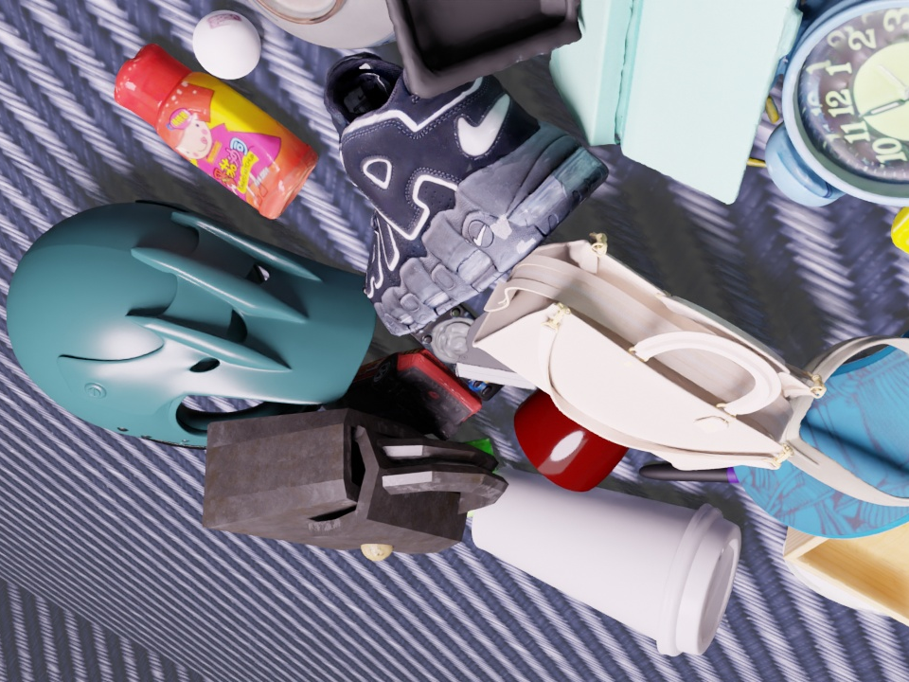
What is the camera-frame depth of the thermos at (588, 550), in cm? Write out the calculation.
Edges: (499, 471), (728, 601)
Real span across the view ≈ 23.6 cm
Span in pixels = √((728 − 499)² + (601 − 471)²) = 263 px
Focal length ≈ 870 px
Depth = focal length × real span ÷ span in pixels = 870 × 23.6 ÷ 263 = 78.1 cm
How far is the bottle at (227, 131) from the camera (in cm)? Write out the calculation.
Edges: (126, 61), (301, 190)
Real span across the view ≈ 14.8 cm
Span in pixels = √((301 − 126)² + (190 − 61)²) = 217 px
Depth = focal length × real span ÷ span in pixels = 870 × 14.8 ÷ 217 = 59.3 cm
